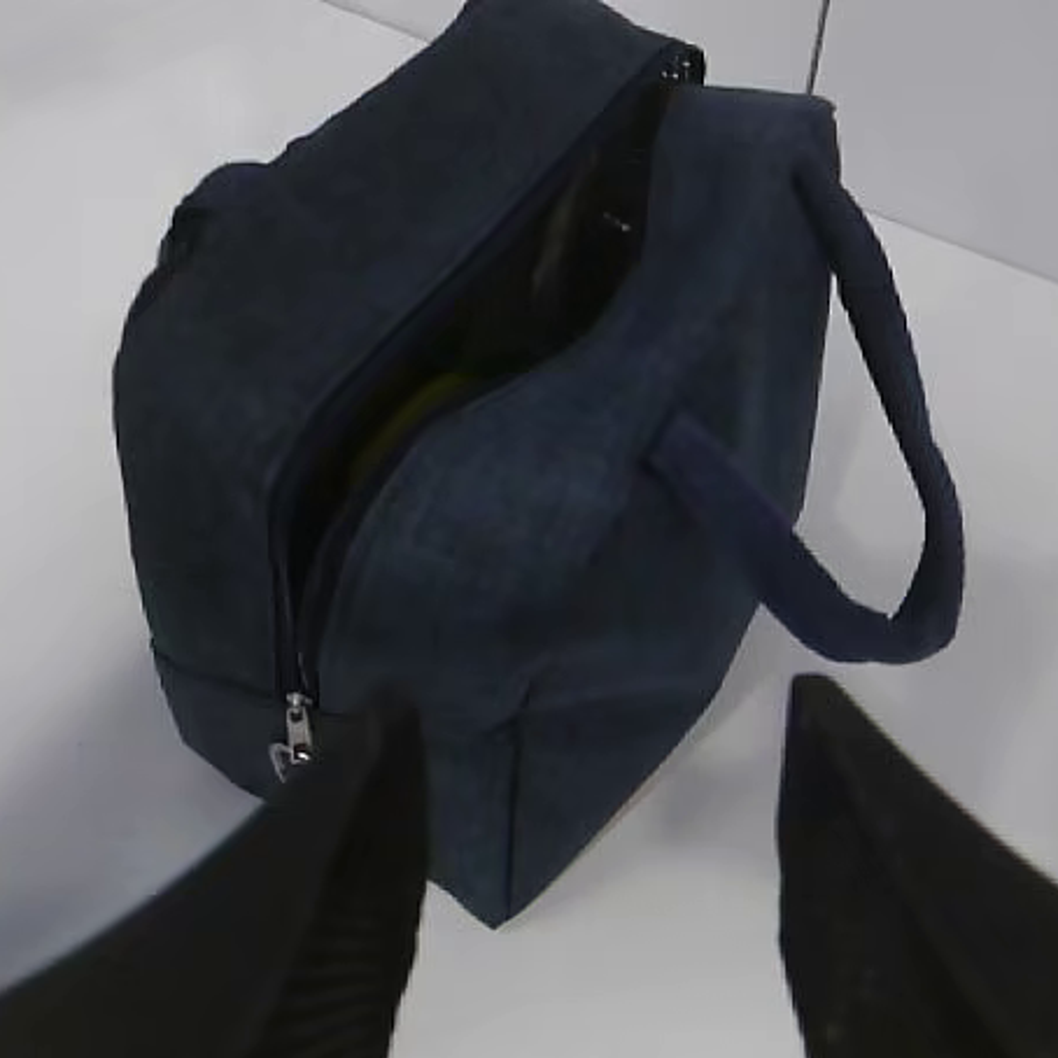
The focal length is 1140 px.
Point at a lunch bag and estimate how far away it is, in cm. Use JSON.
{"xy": [560, 511], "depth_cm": 22.8}
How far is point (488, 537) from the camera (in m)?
0.229
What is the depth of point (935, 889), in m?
0.080
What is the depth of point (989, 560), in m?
0.442
